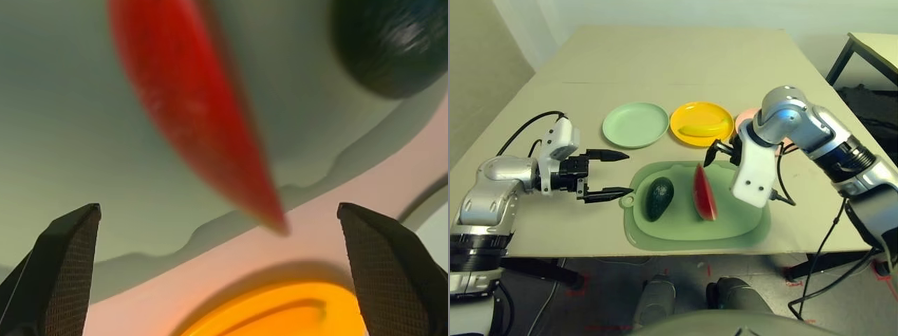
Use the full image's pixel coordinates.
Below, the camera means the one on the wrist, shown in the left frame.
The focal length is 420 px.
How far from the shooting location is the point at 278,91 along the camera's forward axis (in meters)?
0.209

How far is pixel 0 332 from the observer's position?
71 millimetres

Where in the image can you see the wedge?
[191,98]

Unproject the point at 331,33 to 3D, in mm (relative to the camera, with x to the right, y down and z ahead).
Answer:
(50, -63, 205)

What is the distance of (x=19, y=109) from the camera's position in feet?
0.542

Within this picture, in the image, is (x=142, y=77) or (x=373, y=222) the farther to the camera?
(x=142, y=77)

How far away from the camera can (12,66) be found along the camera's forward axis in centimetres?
15.7

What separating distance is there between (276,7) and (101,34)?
0.077 m

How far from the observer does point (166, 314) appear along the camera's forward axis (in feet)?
0.834

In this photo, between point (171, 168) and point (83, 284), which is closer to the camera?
point (83, 284)

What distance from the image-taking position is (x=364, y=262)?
0.368 ft

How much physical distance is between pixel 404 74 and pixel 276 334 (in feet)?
0.598

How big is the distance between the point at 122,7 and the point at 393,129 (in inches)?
6.58

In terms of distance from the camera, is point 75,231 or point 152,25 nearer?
point 75,231

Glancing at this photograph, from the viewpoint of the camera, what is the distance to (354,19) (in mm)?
197

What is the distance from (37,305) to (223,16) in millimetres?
142

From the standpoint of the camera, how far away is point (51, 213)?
19.3cm

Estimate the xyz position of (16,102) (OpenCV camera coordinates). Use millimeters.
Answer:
(-85, -27, 164)
